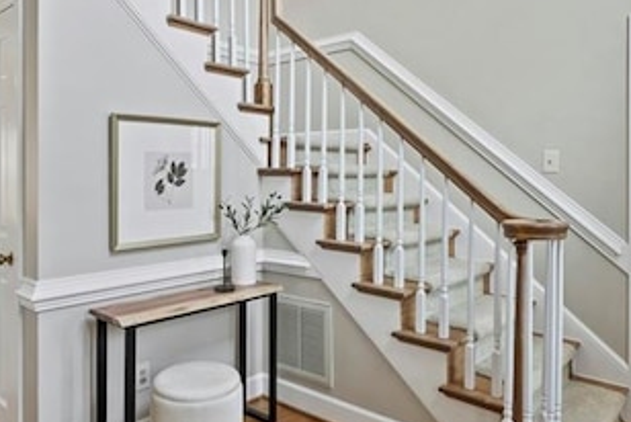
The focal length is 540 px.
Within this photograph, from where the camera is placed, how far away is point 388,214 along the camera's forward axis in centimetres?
330

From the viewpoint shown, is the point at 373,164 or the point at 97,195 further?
the point at 373,164

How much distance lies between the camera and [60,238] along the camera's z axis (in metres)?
2.26

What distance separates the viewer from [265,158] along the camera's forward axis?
3.14 metres

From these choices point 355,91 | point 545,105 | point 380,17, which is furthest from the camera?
point 380,17

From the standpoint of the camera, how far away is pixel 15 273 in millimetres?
2400

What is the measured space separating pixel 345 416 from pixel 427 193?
1.54m

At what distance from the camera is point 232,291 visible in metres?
2.67

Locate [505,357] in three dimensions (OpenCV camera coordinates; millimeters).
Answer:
(759, 582, 2281)

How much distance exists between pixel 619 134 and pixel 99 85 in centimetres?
268

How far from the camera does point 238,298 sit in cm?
262

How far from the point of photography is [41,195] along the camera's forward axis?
2.19m

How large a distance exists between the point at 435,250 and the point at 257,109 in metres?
1.37

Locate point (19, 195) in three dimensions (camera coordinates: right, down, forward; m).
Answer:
(-1.30, -0.07, 2.30)

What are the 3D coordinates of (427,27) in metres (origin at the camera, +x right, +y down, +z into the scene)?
(0.75, -1.25, 3.60)

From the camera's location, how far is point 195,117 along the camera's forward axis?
2730 millimetres

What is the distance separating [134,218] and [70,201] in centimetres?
31

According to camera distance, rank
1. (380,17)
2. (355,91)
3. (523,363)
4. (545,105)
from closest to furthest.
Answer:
1. (523,363)
2. (355,91)
3. (545,105)
4. (380,17)

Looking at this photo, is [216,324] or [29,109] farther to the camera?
[216,324]

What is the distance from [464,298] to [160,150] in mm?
1785

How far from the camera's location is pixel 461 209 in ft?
12.0

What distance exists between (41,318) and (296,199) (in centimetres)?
139

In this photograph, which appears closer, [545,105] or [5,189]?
[5,189]
